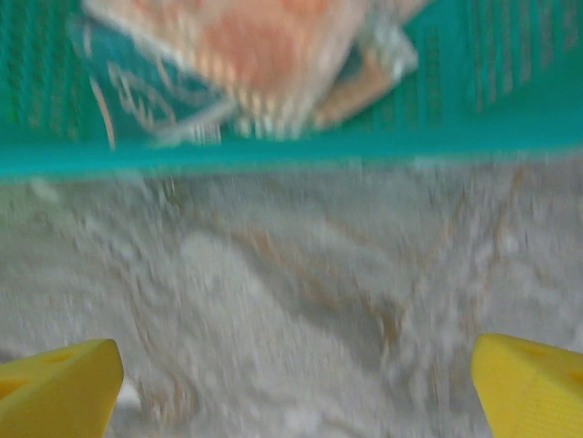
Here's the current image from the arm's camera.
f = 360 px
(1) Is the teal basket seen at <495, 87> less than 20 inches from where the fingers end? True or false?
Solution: true
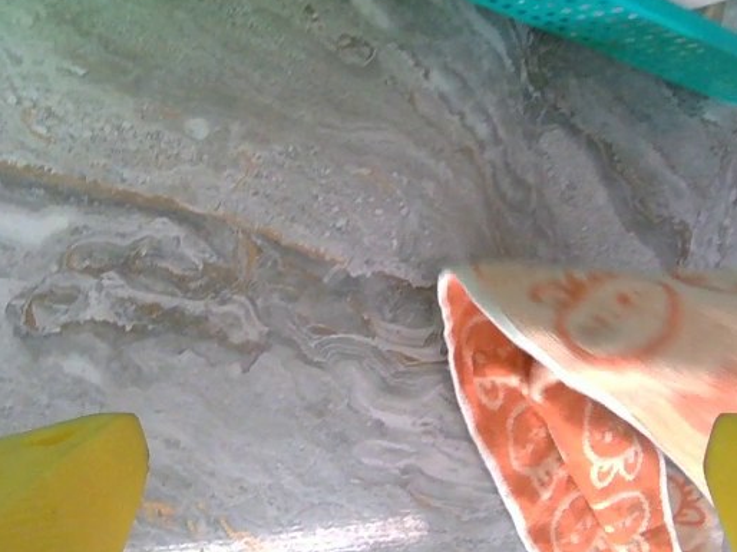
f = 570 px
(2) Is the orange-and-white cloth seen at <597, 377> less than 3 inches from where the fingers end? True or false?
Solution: false
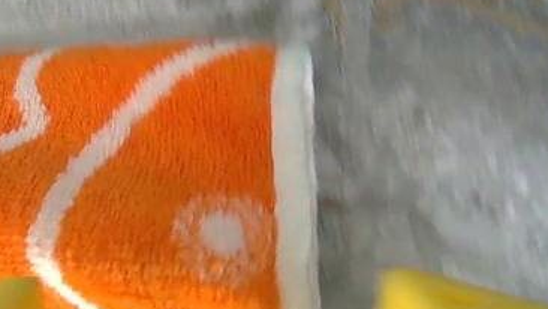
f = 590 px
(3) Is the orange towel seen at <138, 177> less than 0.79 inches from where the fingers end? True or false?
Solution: false
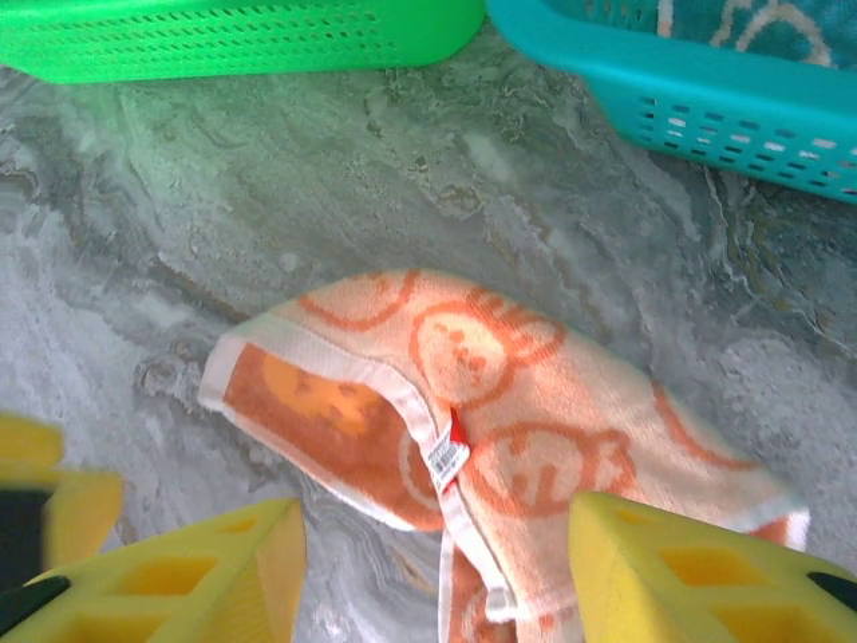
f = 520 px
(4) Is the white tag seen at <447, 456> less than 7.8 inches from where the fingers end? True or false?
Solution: true
